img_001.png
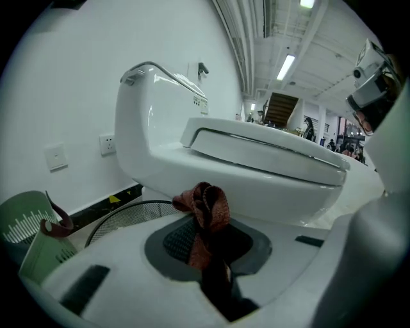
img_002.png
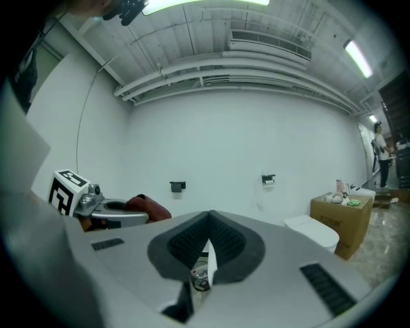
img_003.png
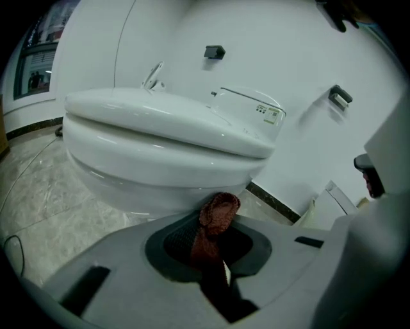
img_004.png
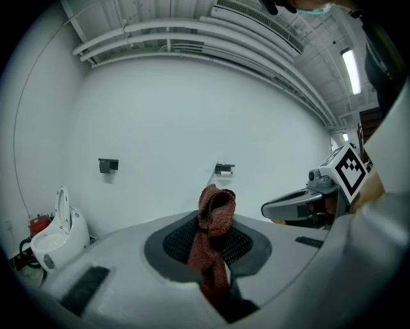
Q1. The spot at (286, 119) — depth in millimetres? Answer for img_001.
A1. 3716

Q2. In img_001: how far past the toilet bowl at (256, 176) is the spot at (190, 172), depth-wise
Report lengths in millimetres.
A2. 32

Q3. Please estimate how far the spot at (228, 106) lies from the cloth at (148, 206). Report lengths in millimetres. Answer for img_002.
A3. 1537

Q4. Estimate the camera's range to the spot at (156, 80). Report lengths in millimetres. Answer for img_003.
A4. 709

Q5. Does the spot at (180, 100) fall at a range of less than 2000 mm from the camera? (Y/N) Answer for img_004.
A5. Y

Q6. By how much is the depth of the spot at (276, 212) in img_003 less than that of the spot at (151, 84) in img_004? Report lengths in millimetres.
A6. 138

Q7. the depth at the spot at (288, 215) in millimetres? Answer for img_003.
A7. 658

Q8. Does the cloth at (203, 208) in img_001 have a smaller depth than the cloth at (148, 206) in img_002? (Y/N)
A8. Y

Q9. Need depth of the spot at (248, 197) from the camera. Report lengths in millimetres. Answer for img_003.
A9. 744

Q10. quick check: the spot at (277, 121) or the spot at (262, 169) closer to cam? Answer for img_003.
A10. spot at (277, 121)

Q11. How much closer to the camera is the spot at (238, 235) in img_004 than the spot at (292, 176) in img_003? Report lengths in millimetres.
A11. 550

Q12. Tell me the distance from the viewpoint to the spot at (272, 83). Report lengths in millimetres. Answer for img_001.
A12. 2475

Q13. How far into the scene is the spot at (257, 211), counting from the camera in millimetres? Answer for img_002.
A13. 1085

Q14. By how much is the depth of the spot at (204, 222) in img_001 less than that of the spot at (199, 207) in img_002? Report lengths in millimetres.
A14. 1078

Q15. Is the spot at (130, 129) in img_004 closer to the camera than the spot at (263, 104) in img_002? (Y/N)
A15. Y

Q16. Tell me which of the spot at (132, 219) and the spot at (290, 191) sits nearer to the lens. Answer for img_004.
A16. spot at (132, 219)

